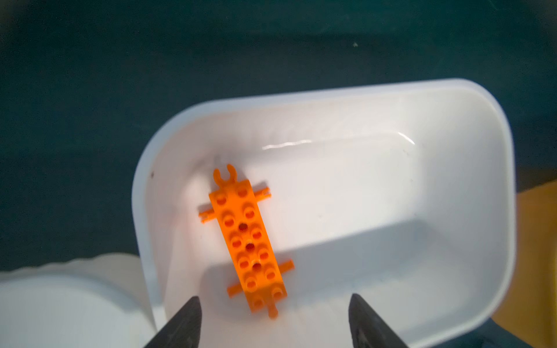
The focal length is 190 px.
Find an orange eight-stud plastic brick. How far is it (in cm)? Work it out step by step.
Location: (235, 199)
Endpoints: (226, 180), (276, 316)
Span in the image = sqrt((276 - 226)^2 + (316 - 180)^2) = 145 px
Physical span ≈ 11.5 cm
Distance = focal length * physical span / span in the image = 190 * 11.5 / 145 = 15.1 cm
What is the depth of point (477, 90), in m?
0.121
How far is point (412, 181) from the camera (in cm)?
19.2
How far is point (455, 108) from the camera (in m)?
0.130
